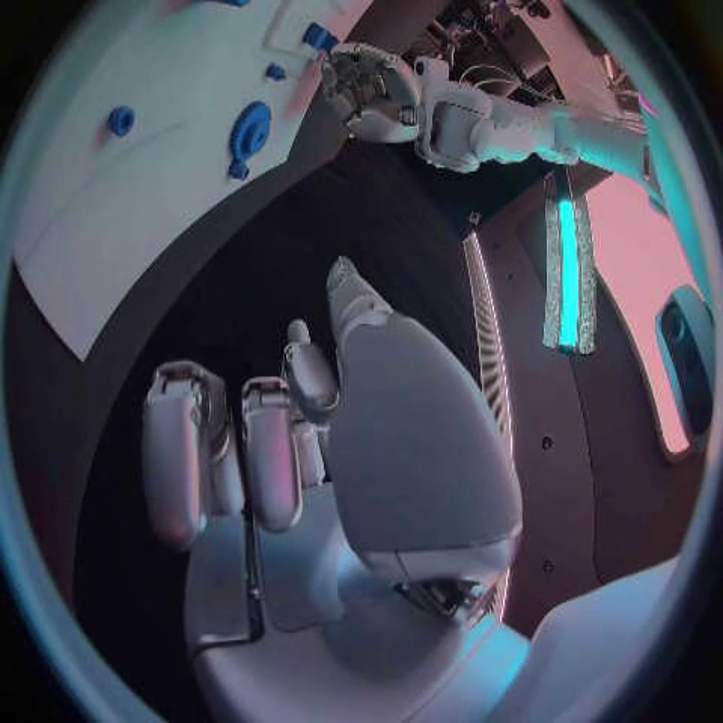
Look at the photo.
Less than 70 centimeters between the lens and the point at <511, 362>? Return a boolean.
false
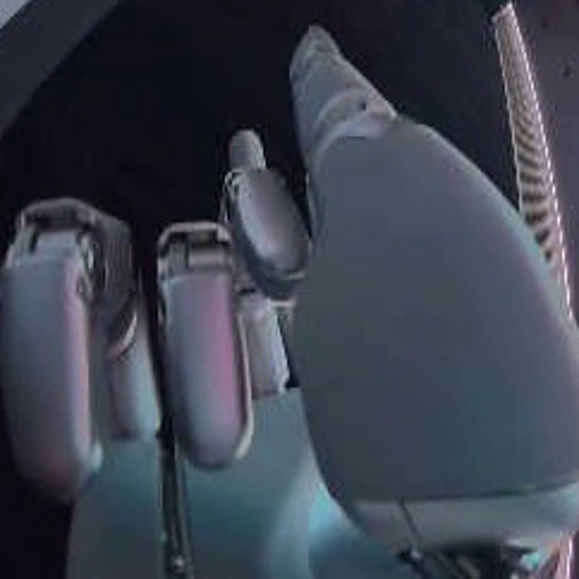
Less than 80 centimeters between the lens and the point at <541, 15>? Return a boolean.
false
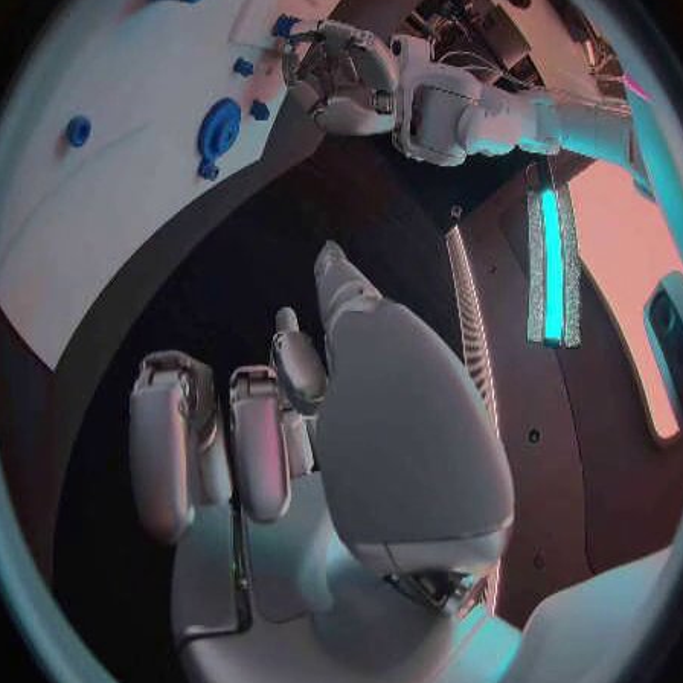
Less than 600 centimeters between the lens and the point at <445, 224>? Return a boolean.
true
